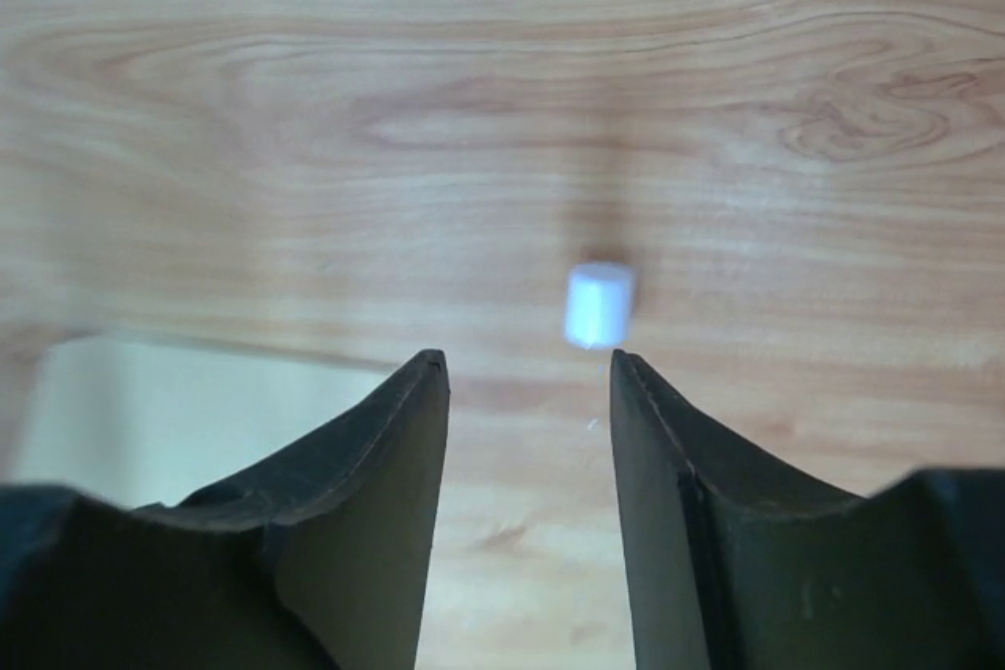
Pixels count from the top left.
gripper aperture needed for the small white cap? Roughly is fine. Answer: Approximately 19 mm
